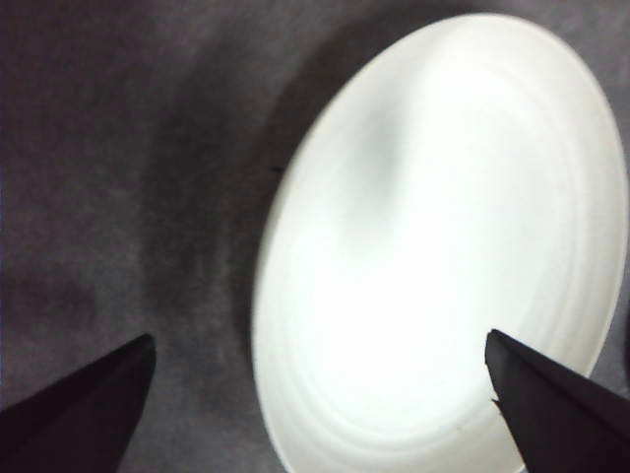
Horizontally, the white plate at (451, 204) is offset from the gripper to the right.
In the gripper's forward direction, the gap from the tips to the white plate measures 89 millimeters.
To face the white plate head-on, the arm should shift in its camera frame up.
